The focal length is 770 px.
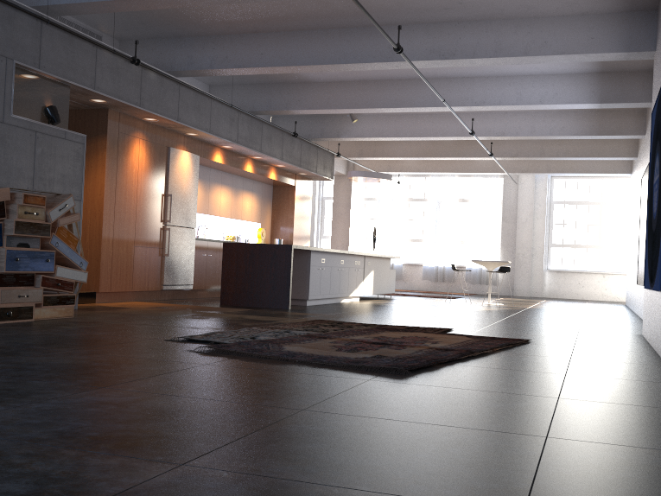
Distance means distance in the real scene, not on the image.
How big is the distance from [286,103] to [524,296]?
12178mm

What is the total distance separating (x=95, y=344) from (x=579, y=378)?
3.52m

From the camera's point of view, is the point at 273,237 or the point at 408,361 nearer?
the point at 408,361

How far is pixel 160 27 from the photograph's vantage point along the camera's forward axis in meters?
11.0

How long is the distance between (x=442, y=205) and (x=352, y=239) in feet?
12.1

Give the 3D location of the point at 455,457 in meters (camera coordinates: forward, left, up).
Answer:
(2.78, -0.46, -0.77)

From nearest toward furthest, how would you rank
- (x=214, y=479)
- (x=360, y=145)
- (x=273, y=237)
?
(x=214, y=479) → (x=273, y=237) → (x=360, y=145)

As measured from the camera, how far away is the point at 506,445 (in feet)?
9.89

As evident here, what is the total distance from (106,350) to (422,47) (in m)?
6.50

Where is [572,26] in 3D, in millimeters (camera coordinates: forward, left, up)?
(9606, -3039, 2784)

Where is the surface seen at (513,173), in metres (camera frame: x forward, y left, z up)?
(21.15, -5.07, 2.07)

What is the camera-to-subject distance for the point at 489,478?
252 centimetres

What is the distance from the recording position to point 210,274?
13.7 metres

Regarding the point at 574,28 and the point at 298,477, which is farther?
the point at 574,28

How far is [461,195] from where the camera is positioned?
24429 mm

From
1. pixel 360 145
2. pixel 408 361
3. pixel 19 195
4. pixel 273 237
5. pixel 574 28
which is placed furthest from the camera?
pixel 360 145

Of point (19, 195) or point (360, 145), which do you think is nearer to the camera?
point (19, 195)

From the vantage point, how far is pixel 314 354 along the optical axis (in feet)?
18.3

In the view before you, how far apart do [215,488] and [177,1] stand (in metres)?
7.09

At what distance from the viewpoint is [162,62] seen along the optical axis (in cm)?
1155

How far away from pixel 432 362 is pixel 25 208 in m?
4.40

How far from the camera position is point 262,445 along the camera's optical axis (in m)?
2.84

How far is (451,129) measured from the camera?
52.3ft
